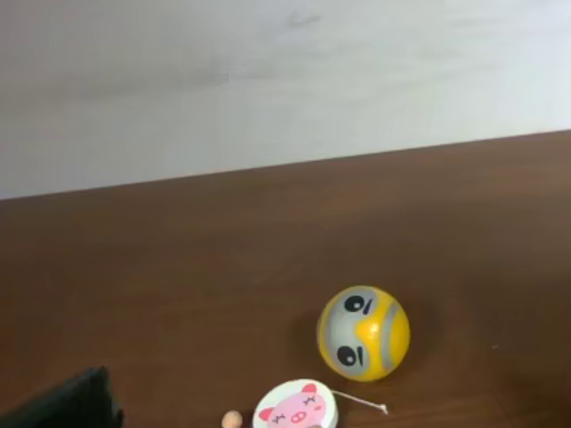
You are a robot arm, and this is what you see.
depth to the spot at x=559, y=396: 26 cm
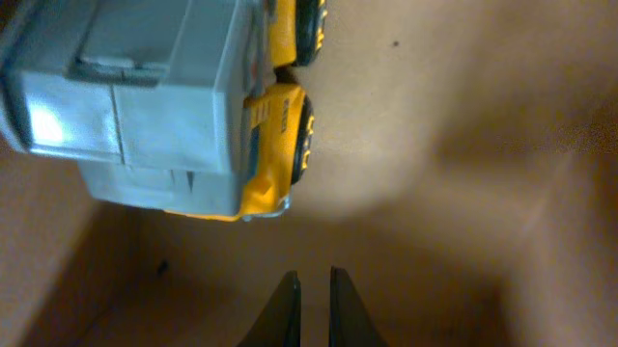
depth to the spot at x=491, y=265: 16 cm
